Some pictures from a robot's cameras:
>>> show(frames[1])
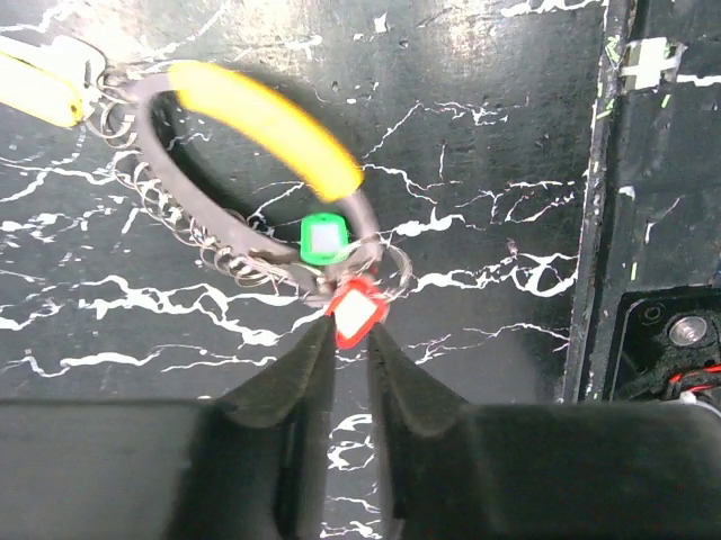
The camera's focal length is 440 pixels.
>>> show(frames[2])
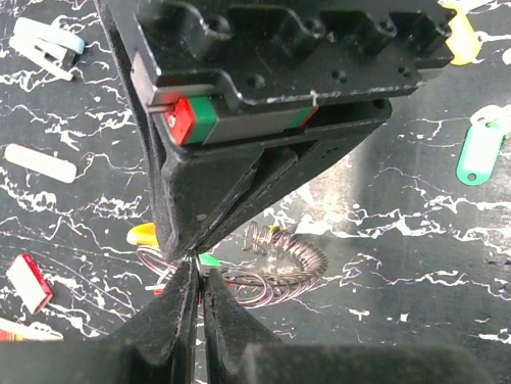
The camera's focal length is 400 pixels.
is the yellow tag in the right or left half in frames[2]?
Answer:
Right.
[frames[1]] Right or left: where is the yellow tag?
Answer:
Left.
